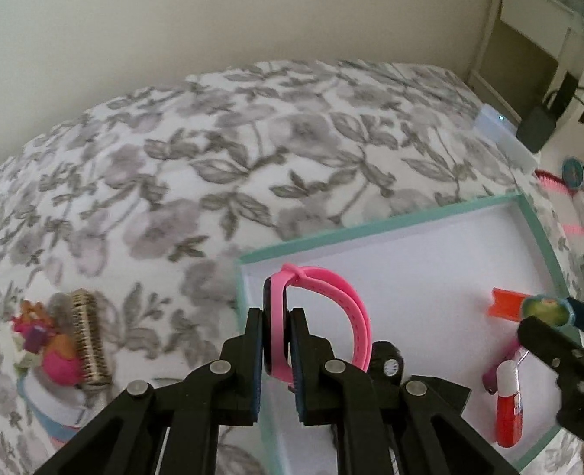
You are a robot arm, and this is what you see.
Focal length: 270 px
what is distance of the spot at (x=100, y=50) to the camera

The camera is 28.0 cm from the spot at (x=100, y=50).

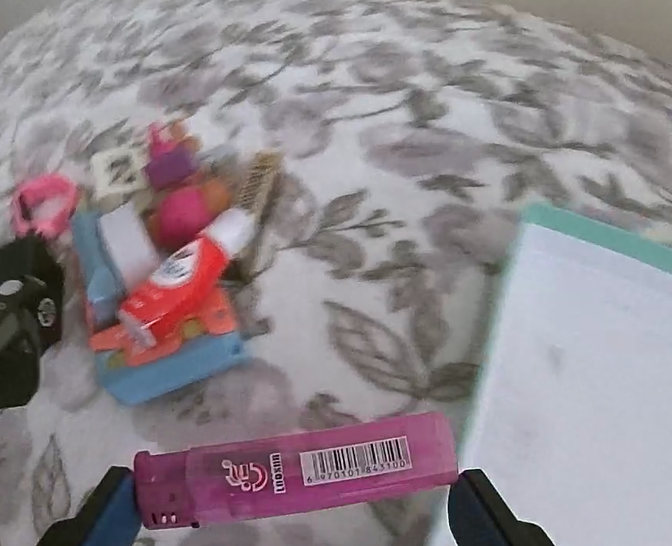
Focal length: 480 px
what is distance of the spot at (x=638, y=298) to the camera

The camera is 21.5 cm from the spot at (x=638, y=298).

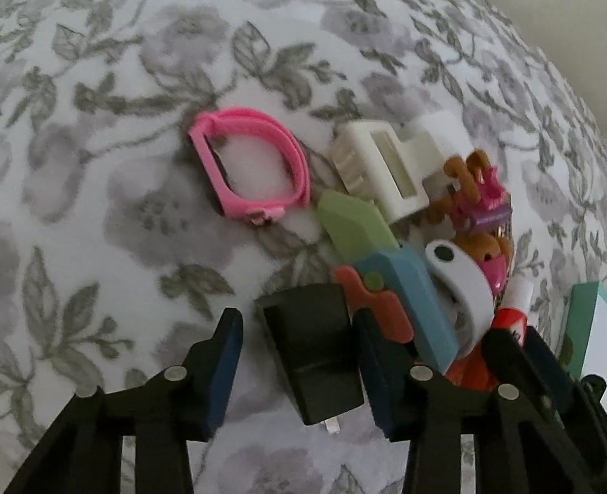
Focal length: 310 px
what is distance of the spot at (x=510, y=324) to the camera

The camera is 12.9 cm from the spot at (x=510, y=324).

